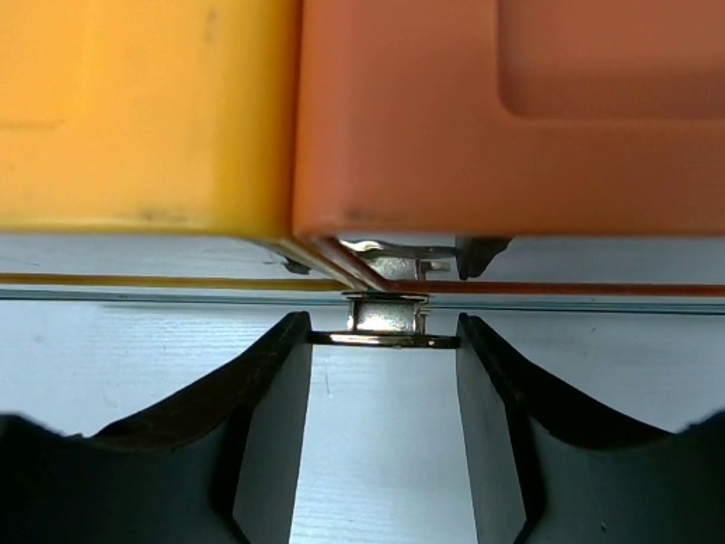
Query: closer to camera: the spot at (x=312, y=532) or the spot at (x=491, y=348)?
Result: The spot at (x=491, y=348)
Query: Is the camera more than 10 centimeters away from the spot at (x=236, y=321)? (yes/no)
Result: Yes
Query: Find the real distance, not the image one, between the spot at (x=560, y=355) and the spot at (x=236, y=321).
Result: 15.7 centimeters
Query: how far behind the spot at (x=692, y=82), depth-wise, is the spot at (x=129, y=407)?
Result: 23.6 centimeters
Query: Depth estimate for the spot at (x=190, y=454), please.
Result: 6.2 centimeters
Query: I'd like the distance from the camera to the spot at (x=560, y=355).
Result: 25.8 centimeters
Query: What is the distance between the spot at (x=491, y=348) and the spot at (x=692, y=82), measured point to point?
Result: 7.7 centimeters
